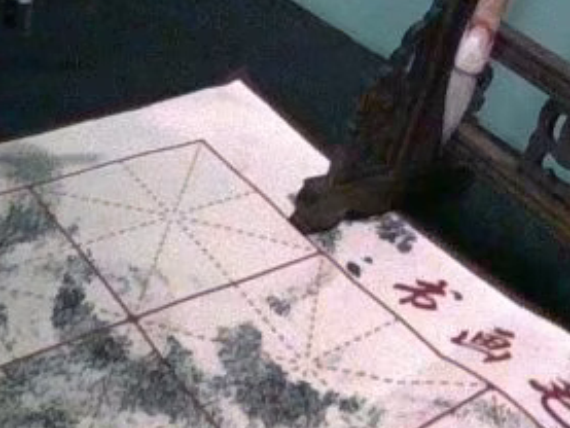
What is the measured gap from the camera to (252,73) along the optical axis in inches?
19.43

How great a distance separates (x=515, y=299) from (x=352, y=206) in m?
0.082

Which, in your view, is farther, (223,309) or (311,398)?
(223,309)

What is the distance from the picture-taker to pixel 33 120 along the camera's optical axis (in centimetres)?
41.5

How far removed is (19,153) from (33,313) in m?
0.113

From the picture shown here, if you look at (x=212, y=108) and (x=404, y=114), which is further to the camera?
(x=212, y=108)

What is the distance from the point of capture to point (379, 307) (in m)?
0.346

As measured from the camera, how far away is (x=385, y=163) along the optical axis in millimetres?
381

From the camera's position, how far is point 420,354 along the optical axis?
327 millimetres

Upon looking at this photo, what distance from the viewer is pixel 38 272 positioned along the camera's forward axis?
0.326 metres

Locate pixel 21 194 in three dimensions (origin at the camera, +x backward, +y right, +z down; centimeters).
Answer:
(-36.6, -12.2, -0.9)

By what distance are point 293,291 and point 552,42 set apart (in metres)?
0.208

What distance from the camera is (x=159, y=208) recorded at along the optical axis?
0.375m

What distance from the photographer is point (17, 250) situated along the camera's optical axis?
1.102 feet

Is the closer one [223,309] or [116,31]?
[223,309]

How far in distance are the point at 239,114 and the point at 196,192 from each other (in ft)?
0.252

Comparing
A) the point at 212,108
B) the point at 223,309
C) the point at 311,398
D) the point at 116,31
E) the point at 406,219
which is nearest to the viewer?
the point at 311,398

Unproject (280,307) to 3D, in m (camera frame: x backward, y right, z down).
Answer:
(-0.337, -0.002, 0.039)

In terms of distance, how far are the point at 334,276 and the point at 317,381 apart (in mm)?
62

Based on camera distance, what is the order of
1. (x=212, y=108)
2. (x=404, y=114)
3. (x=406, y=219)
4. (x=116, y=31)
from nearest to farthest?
(x=404, y=114), (x=406, y=219), (x=212, y=108), (x=116, y=31)

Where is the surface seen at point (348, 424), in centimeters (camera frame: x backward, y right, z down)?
(-29.3, 2.3, 7.6)

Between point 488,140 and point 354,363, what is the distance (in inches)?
4.33

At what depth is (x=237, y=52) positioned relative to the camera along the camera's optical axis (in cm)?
51.1
